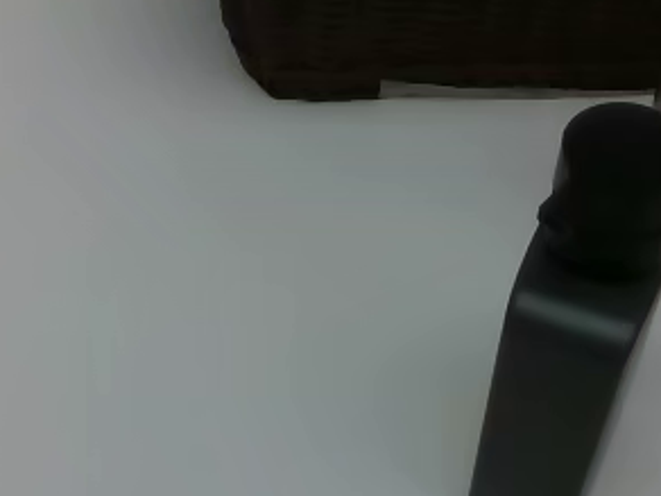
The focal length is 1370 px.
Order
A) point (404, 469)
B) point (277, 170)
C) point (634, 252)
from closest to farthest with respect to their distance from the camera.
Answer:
point (634, 252) → point (404, 469) → point (277, 170)

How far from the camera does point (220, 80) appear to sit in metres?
0.572

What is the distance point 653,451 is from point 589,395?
9.5cm

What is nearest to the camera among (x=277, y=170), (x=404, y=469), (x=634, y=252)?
(x=634, y=252)

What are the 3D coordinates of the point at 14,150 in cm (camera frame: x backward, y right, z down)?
(-53.8, -12.2, -3.7)

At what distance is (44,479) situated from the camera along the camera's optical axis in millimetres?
432

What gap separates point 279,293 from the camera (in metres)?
0.491

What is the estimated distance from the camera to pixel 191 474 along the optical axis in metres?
0.435

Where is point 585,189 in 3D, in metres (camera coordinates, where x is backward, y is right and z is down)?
(-0.345, 0.063, -0.015)

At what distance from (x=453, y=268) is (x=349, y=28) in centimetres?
10.1

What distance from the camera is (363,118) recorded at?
1.833 feet

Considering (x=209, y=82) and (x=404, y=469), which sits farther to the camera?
(x=209, y=82)

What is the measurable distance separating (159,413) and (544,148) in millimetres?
196

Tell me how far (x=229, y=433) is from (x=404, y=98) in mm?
182

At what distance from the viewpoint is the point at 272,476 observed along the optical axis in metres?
0.436

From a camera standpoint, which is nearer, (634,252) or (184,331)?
(634,252)

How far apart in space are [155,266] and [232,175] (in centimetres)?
5.5

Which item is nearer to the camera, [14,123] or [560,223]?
[560,223]

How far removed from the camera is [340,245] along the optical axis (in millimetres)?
509

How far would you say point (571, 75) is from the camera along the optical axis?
556 mm

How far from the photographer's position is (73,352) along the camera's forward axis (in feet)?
1.536

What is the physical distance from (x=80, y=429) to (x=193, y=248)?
90 mm

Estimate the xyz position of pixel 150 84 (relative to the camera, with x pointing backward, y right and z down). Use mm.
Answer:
(-568, -73, -66)
